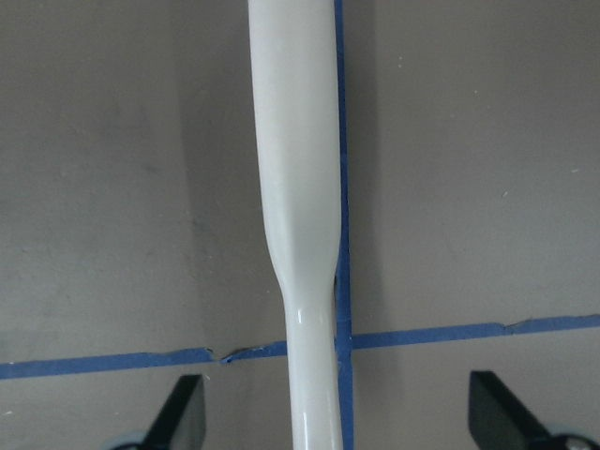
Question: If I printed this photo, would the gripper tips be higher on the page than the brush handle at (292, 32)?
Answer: Nope

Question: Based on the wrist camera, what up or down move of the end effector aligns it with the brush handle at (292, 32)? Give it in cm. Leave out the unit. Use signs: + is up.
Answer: 14.0

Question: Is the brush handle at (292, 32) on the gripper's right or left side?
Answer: left

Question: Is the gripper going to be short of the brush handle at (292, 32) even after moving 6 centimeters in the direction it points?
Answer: Nope

